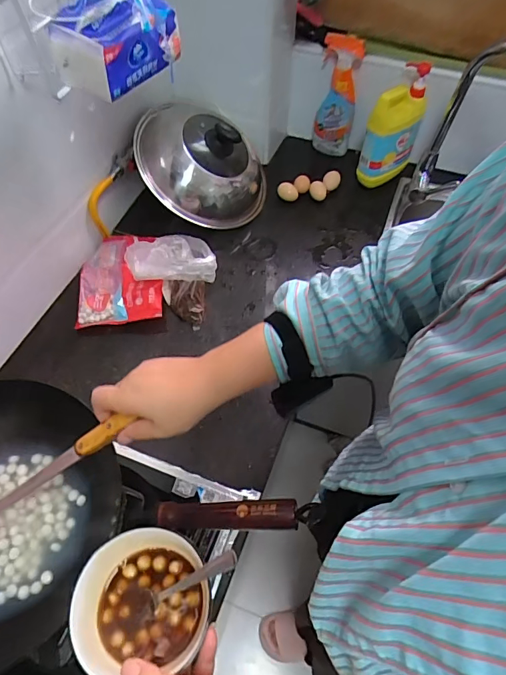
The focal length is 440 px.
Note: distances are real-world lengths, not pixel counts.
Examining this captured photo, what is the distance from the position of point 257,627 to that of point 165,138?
1.315 m

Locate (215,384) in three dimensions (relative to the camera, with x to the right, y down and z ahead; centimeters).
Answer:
(-3.9, 4.9, 45.3)

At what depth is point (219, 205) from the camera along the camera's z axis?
99.7cm

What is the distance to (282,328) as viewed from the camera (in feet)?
1.476

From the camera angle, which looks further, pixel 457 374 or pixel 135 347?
pixel 135 347

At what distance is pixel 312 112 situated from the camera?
1.123 metres

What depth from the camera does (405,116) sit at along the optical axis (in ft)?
3.182

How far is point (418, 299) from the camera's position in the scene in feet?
1.252

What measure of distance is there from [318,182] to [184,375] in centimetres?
77.1

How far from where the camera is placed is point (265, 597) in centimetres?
127.4

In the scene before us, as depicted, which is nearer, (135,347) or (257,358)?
(257,358)

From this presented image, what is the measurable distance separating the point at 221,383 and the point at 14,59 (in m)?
0.583

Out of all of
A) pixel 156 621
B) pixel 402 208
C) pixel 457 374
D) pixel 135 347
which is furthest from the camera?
pixel 402 208

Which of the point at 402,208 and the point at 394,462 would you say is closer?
the point at 394,462

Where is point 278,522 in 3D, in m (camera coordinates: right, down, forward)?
(0.028, 0.199, 0.468)

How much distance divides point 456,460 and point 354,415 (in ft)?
3.865

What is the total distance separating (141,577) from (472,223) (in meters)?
0.414

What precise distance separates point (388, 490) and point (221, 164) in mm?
880

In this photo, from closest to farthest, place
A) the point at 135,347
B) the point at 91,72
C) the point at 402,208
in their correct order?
the point at 91,72 → the point at 135,347 → the point at 402,208

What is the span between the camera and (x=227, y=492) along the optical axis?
68.6 cm

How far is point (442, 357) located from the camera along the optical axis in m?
0.285

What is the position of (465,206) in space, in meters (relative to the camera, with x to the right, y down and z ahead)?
(0.171, -0.105, 0.350)

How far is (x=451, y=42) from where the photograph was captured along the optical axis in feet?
3.033
